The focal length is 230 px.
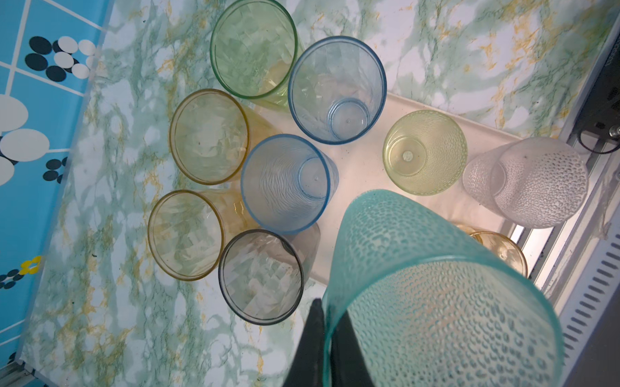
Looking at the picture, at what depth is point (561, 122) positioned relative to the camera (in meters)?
0.262

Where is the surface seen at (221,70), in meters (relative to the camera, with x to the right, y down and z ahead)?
(-0.081, -0.108, 0.212)

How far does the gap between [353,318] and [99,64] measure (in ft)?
1.810

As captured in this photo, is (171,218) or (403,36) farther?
(403,36)

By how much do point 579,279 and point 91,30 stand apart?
2.775ft

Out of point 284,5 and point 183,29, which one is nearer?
point 284,5

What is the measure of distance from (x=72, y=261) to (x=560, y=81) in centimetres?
80.9

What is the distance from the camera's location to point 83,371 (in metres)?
0.469

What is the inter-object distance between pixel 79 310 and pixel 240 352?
0.322 m

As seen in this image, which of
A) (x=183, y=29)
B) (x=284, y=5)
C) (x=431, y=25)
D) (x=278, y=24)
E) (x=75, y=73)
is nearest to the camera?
(x=278, y=24)

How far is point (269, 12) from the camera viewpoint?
0.201 metres

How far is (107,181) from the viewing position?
423mm

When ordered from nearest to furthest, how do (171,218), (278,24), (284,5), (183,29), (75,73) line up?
(278,24) < (171,218) < (284,5) < (183,29) < (75,73)

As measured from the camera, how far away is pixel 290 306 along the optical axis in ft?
0.709

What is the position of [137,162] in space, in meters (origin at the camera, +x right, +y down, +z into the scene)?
(-0.294, -0.051, 0.407)

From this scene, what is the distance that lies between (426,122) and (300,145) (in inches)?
4.85

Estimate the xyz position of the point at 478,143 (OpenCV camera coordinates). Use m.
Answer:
(0.218, -0.061, 0.281)

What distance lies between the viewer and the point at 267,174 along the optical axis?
22.1 cm

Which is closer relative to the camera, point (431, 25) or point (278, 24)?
point (278, 24)

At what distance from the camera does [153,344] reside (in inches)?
16.92

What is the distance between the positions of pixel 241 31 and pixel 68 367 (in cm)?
64.8

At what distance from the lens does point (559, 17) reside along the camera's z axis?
0.252 m

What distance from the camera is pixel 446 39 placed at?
28.3cm
